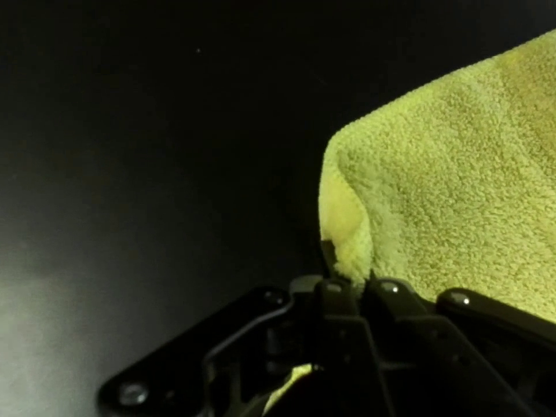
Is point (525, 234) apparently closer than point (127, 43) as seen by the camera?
No

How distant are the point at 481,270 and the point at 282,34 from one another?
0.132 m

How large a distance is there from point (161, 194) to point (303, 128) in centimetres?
6.5

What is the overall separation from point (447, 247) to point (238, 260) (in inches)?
3.56

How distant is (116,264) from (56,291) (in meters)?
0.027

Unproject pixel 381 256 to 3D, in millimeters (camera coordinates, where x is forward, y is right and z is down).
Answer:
(183, 44, 20)

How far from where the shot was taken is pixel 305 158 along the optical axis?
7.08 inches

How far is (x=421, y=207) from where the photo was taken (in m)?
0.185

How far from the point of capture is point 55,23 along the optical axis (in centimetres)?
15.9

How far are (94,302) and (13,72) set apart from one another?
9.6 cm

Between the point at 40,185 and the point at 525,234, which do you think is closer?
the point at 40,185

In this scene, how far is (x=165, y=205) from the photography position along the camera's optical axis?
0.174m

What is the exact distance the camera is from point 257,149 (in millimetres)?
176

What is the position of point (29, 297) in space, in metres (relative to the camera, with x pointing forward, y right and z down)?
(0.171, -0.102, 0.037)

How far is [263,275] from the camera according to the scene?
0.184 metres

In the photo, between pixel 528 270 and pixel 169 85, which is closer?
pixel 169 85

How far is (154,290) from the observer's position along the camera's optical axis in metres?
0.178

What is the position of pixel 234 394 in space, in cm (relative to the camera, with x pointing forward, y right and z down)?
(10.5, -1.1, 4.6)

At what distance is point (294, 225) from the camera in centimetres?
18.3

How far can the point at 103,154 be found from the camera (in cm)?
16.8

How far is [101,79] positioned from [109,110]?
0.012 m
